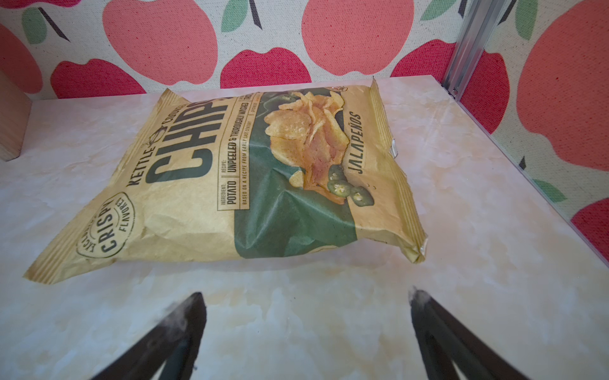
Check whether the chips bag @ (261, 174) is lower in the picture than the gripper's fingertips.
no

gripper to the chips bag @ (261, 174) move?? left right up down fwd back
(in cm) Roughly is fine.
3 cm left / 3 cm up / 8 cm forward

